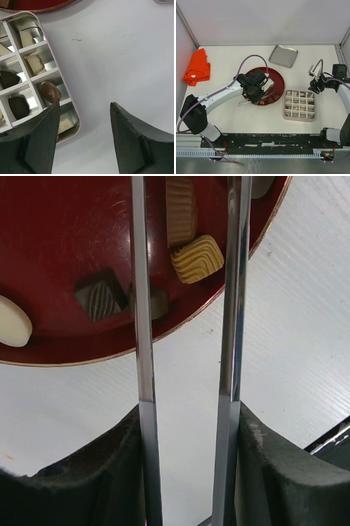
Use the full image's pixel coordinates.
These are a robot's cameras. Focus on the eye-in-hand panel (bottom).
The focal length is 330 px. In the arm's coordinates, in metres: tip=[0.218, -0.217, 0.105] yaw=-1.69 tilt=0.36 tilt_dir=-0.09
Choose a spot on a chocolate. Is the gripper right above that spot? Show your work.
Chocolate: at (196, 258)
Spot straight below the gripper: (193, 320)
Error right in the image ≈ 0.002 m
Error up in the image ≈ 0.050 m
Image right, in the arm's axes = (cos(yaw), sin(yaw)) = (cos(-1.69), sin(-1.69)) = (-0.119, -0.993)
Image up, in the arm's axes = (-sin(yaw), cos(yaw)) = (0.993, -0.119)
Move = error right × image right + error up × image up = 0.002 × (-0.119, -0.993) + 0.050 × (0.993, -0.119) = (0.049, -0.008) m
Target = tip + move = (0.218, -0.217) + (0.049, -0.008) = (0.267, -0.225) m
Distance to move = √(0.049² + (-0.008)²) = 0.050 m
Lined up (within 0.02 m)? 0.050 ≥ 0.02, so no
